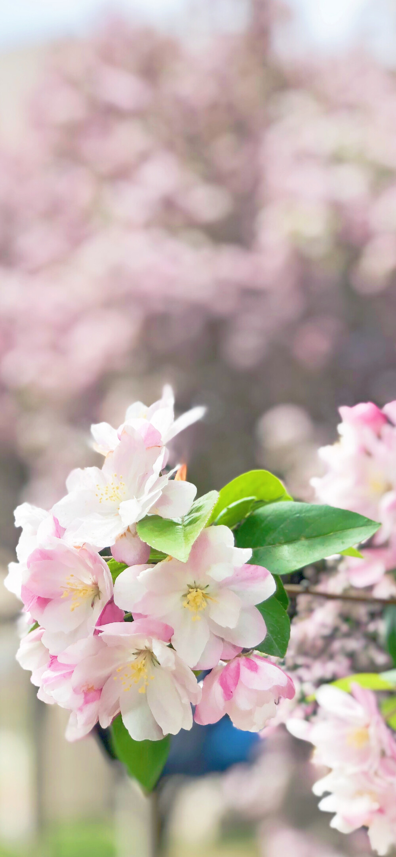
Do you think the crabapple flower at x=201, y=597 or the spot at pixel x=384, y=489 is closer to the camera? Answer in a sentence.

Pretty sure it's the crabapple flower at x=201, y=597.

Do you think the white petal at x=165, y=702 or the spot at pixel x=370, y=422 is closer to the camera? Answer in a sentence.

Pretty sure it's the white petal at x=165, y=702.

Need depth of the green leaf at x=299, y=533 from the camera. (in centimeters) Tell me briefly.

Maybe 26.6 cm.

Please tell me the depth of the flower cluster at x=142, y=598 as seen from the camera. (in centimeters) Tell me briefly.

24.1 cm, roughly.

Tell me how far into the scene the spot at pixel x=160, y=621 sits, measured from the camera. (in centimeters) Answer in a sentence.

That's 24.4 cm.

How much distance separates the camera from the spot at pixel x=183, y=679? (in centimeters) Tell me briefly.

Looks like 24.7 cm.

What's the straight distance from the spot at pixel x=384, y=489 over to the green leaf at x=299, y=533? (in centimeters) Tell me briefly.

Estimated: 10.5 cm.

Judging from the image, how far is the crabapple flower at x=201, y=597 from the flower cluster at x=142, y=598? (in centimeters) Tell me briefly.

1.7 cm

